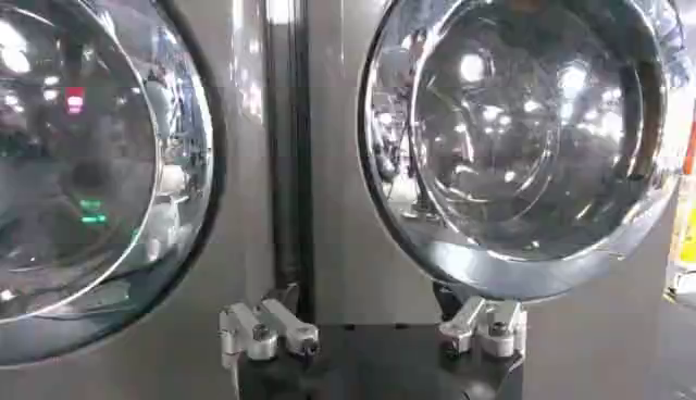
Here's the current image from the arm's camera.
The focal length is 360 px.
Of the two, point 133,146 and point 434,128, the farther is point 434,128.
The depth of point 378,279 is fifty-seven centimetres.
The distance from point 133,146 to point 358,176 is thirty-two centimetres.
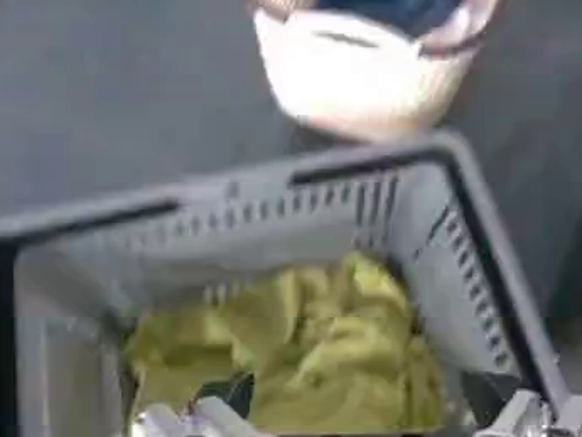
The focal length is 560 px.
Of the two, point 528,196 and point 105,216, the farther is point 528,196.
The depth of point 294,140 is seventy-two centimetres.
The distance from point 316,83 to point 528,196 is twenty-nine centimetres.
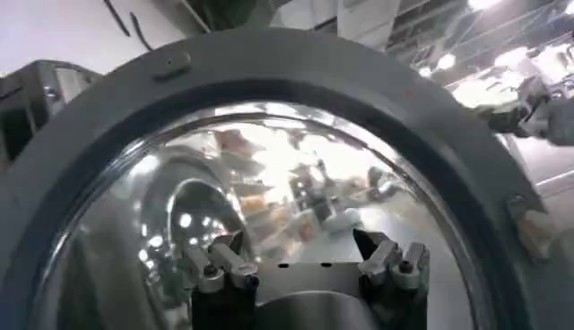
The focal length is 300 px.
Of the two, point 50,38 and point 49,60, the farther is point 50,38.
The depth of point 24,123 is forty-nine centimetres.
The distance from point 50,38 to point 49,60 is one hundred seventy-five centimetres.
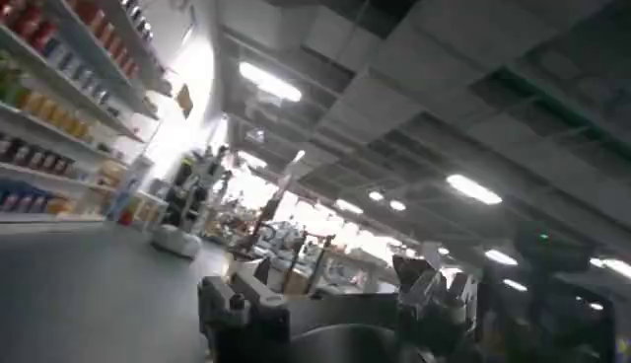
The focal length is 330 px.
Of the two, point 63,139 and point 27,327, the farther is point 63,139.
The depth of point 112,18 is two hundred forty-seven centimetres.
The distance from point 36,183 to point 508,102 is five hundred sixty-two centimetres.
